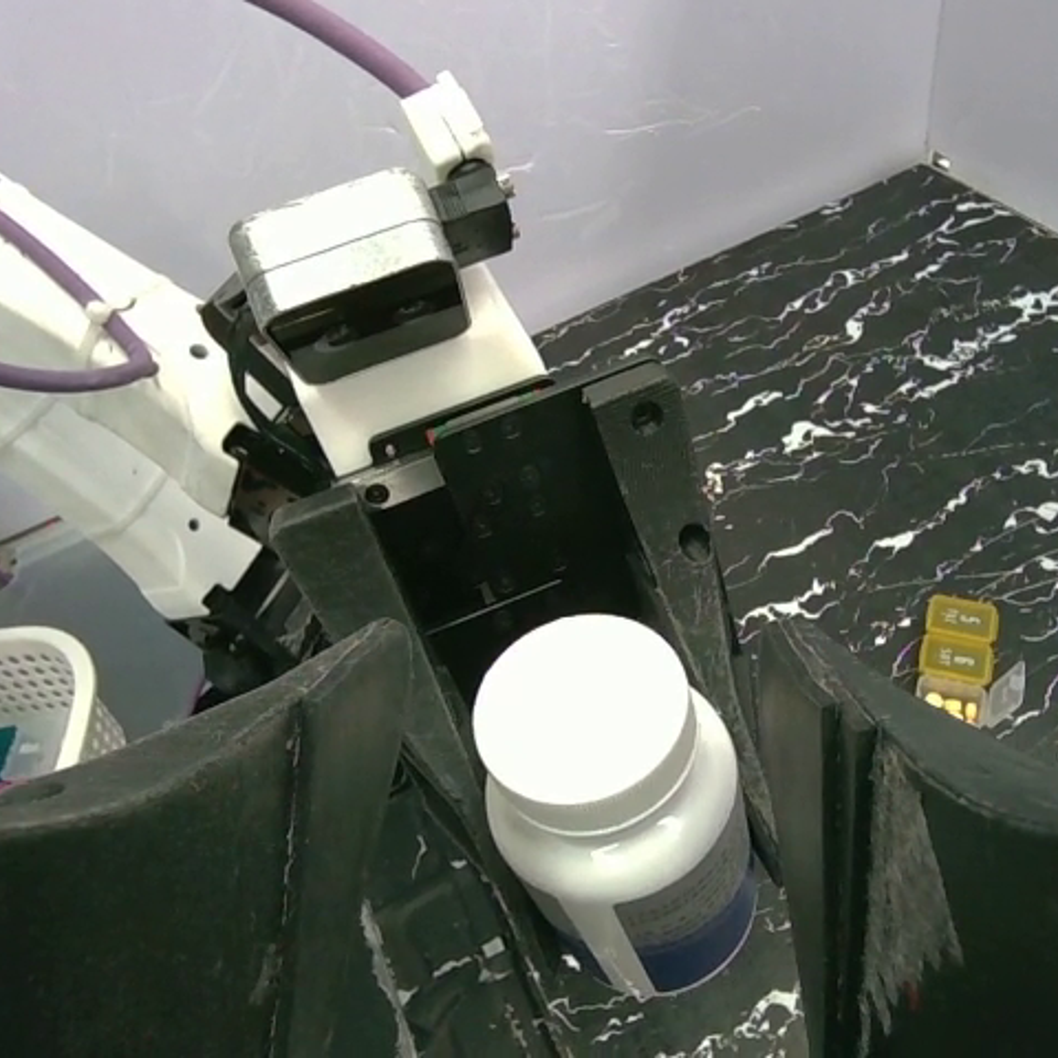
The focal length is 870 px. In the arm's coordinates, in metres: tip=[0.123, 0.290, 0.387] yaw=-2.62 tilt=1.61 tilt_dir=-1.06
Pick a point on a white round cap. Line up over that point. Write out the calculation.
White round cap: pixel (580, 715)
Going straight down, the gripper lands at: (593, 667)
Gap right in the picture ≈ -0.003 m
Gap up in the picture ≈ -0.009 m
Picture right, in the arm's axes = (cos(yaw), sin(yaw)) = (cos(-2.62), sin(-2.62)) = (-0.867, -0.498)
Picture up, in the arm's axes = (-sin(yaw), cos(yaw)) = (0.498, -0.867)
Move = gap right × picture right + gap up × picture up = -0.003 × (-0.867, -0.498) + (-0.009) × (0.498, -0.867) = (-0.002, 0.009) m
Target = tip + move = (0.123, 0.290) + (-0.002, 0.009) = (0.121, 0.299) m
Distance to move = √((-0.002)² + 0.009²) = 0.009 m
Lined up before the move (within 0.02 m)? 0.009 < 0.02, so yes
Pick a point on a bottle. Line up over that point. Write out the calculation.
Bottle: pixel (616, 814)
Going straight down, the gripper lands at: (593, 667)
Gap right in the picture ≈ 0.003 m
Gap up in the picture ≈ -0.025 m
Picture right, in the arm's axes = (cos(yaw), sin(yaw)) = (cos(-2.62), sin(-2.62)) = (-0.867, -0.498)
Picture up, in the arm's axes = (-sin(yaw), cos(yaw)) = (0.498, -0.867)
Move = gap right × picture right + gap up × picture up = 0.003 × (-0.867, -0.498) + (-0.025) × (0.498, -0.867) = (-0.015, 0.020) m
Target = tip + move = (0.123, 0.290) + (-0.015, 0.020) = (0.108, 0.310) m
Distance to move = √((-0.015)² + 0.020²) = 0.025 m
Lined up before the move (within 0.02 m)? 0.025 ≥ 0.02, so no
